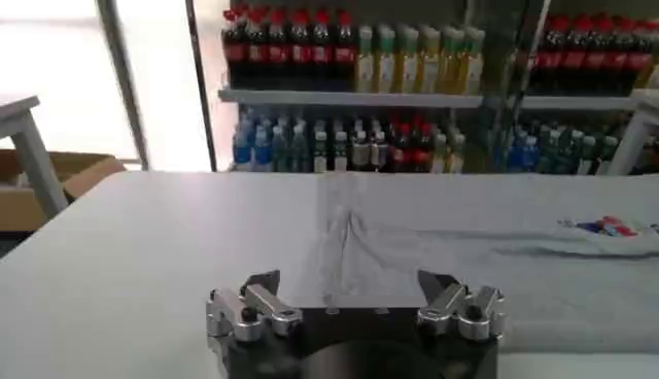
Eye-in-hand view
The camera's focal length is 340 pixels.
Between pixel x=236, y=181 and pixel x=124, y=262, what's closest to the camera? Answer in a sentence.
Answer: The nearer one is pixel x=124, y=262.
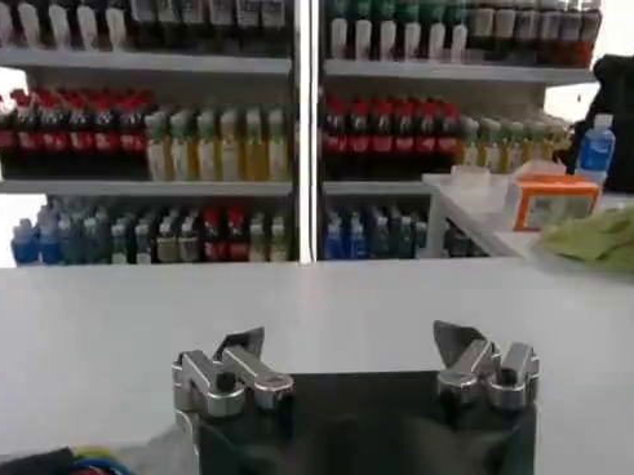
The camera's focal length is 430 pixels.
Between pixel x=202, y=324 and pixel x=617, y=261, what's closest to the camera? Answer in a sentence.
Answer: The nearer one is pixel x=202, y=324.
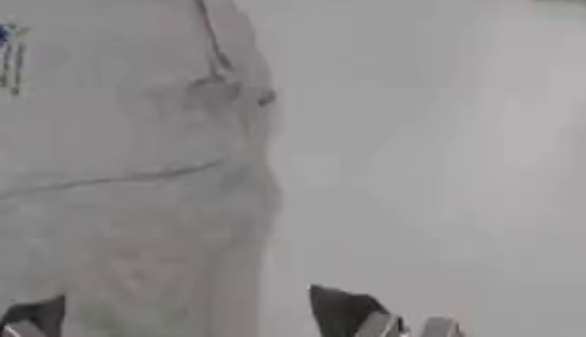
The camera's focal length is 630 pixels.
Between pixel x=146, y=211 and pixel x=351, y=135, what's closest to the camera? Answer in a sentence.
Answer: The nearer one is pixel x=146, y=211.
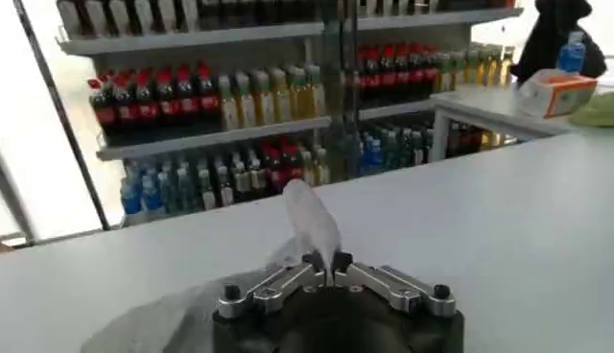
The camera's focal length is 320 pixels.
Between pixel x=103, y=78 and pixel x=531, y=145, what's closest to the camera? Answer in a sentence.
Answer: The nearer one is pixel x=531, y=145.
